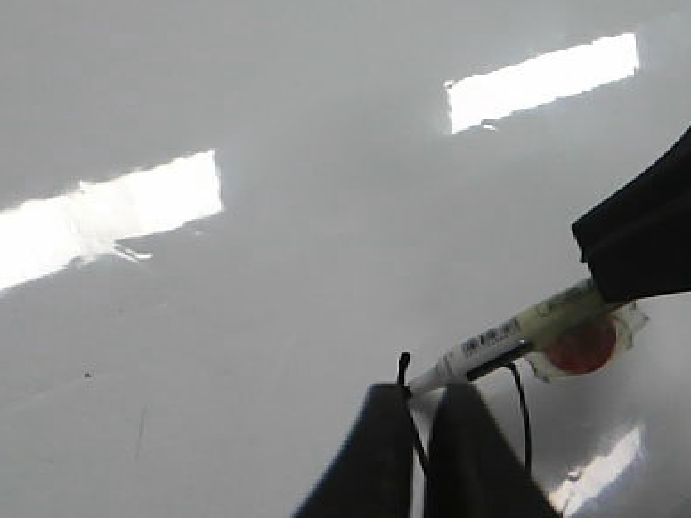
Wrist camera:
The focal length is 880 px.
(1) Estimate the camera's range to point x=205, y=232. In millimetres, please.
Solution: Point x=205, y=232 sits about 320 mm away.
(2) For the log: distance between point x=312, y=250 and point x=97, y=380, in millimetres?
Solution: My estimate is 94 mm.
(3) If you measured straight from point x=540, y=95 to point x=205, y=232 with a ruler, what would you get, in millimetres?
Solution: About 212 mm, straight-line.
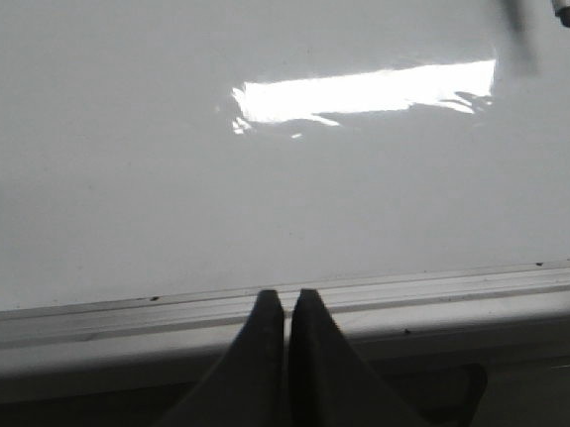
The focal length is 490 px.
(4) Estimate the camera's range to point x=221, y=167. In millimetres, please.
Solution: Point x=221, y=167 sits about 173 mm away.
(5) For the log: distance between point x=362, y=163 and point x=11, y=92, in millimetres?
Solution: My estimate is 123 mm.
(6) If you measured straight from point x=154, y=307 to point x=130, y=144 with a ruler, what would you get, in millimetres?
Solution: About 57 mm, straight-line.
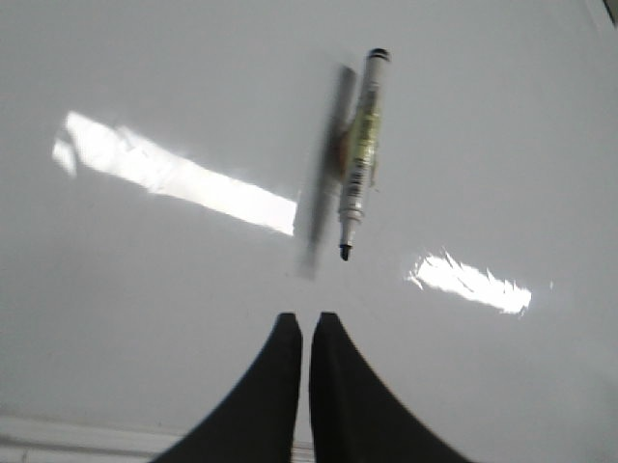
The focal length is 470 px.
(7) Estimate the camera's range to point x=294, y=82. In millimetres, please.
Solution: Point x=294, y=82 sits about 264 mm away.
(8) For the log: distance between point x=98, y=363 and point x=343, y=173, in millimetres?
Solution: My estimate is 157 mm.
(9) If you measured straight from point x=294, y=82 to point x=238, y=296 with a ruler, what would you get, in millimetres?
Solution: About 122 mm, straight-line.
